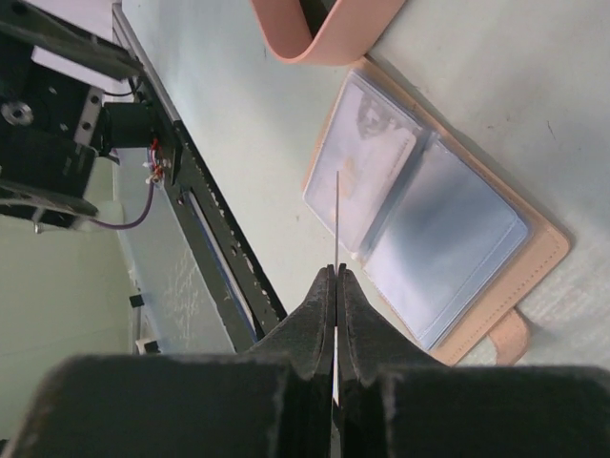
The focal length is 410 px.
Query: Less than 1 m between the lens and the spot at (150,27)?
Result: yes
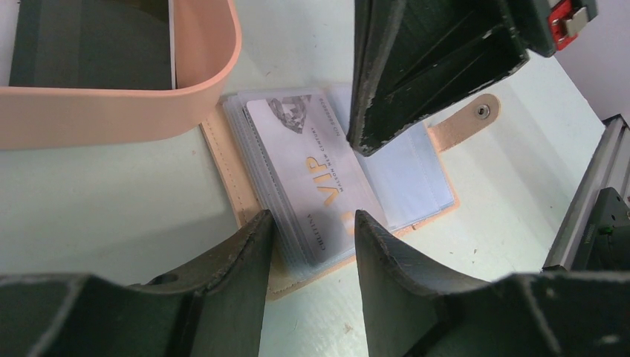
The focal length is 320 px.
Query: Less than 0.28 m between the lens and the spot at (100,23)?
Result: yes
